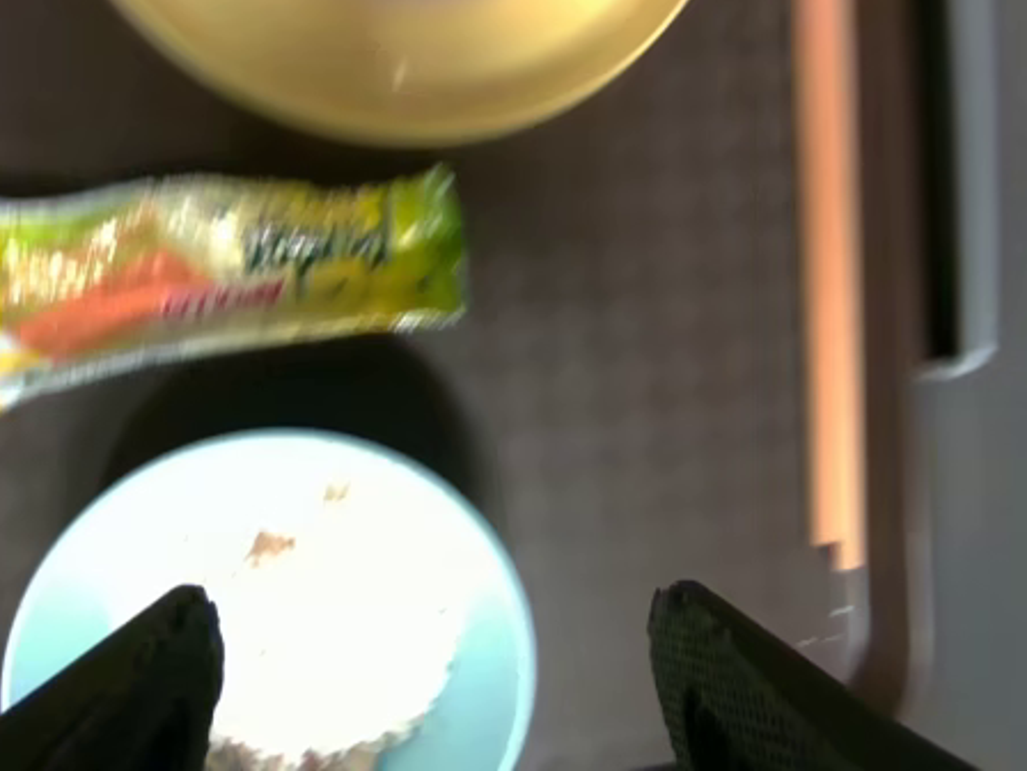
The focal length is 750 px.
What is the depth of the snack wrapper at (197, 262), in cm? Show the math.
True size ≈ 4.6 cm
Opposite edges: (183, 177), (212, 351)
Apparent size = √((212 - 183)² + (351 - 177)²) = 176 px
Depth = focal length · true size / apparent size = 750 · 4.6 / 176 = 19.6 cm
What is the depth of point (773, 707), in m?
0.061
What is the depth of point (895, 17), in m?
0.217
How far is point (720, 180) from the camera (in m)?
0.226
